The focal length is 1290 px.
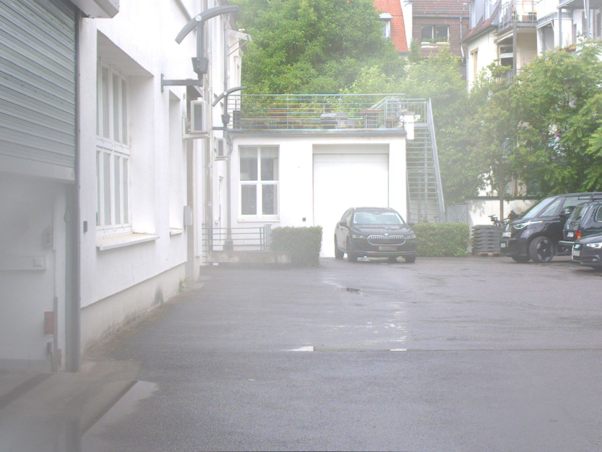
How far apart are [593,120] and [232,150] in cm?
1691

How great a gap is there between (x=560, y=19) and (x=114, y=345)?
54.2 m

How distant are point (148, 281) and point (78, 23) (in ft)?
16.8

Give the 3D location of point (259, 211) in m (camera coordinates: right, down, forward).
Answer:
(-1.33, -0.46, 41.36)

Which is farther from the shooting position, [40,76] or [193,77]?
[193,77]

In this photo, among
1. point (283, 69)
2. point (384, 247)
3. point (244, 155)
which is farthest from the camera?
point (283, 69)

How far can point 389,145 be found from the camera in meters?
41.5

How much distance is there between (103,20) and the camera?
12302 millimetres

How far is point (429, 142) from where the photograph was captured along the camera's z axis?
48.2 m

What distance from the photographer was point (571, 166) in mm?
48119

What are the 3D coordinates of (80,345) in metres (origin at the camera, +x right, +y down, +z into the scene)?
(-1.98, 1.06, 11.55)

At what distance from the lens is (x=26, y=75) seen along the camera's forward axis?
9.17 metres

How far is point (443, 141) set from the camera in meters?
47.9

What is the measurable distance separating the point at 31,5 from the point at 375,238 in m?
25.1

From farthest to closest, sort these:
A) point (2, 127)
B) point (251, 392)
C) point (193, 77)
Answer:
point (193, 77), point (251, 392), point (2, 127)

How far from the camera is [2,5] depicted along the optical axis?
8.48 metres

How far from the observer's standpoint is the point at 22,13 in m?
9.07

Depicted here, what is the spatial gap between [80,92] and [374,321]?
577 centimetres

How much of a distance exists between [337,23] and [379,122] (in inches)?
863

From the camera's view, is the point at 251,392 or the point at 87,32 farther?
the point at 87,32

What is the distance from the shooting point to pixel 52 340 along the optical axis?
11443 millimetres

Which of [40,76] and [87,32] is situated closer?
[40,76]

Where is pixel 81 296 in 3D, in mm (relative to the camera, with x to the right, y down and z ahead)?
(-1969, 625, 11559)
